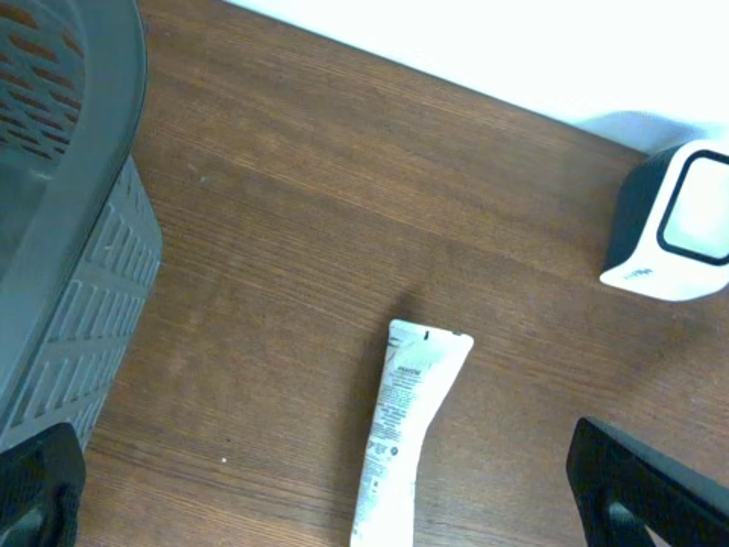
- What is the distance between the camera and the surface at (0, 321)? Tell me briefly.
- Depth: 15.4cm.
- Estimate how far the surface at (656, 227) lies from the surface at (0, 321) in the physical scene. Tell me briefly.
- Estimated: 45.3cm.
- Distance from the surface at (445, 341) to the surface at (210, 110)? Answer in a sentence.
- I get 29.2cm.
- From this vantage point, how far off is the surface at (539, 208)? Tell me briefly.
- 48.3cm or so.
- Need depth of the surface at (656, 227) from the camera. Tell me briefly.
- Looks like 42.2cm.
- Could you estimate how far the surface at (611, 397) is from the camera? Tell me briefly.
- Close to 46.9cm.
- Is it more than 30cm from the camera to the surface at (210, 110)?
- Yes
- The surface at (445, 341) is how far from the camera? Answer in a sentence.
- The depth is 40.4cm.
